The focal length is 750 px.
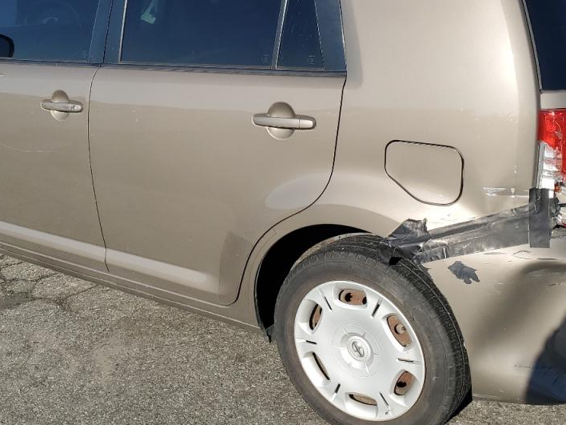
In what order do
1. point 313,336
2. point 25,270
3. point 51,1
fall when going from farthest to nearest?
point 25,270
point 51,1
point 313,336

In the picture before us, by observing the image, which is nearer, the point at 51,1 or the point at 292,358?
the point at 292,358

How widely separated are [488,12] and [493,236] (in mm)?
709

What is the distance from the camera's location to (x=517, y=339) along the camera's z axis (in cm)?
254

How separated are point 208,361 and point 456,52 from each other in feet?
6.08

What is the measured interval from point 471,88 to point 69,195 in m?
1.99

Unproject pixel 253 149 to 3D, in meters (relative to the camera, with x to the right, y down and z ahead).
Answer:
(-0.12, -0.24, 2.86)

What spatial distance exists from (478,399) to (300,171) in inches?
40.6

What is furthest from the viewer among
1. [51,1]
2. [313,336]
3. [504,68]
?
[51,1]

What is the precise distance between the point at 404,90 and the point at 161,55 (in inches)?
45.7

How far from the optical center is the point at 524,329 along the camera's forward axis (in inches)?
99.1

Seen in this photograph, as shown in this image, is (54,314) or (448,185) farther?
(54,314)

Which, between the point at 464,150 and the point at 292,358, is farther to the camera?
the point at 292,358

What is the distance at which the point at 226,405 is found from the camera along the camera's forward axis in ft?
10.4

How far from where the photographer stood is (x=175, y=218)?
3.19 metres

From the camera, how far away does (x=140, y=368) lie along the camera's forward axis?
3.45 metres

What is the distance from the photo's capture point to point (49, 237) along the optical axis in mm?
3717

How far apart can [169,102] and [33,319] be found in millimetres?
1578

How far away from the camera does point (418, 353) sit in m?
2.70

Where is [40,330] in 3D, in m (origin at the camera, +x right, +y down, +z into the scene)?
(-1.24, 0.60, 3.80)

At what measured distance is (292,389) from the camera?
10.7 ft

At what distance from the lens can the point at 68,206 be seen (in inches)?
140

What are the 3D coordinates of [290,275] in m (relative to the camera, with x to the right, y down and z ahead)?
(0.03, 0.24, 2.92)
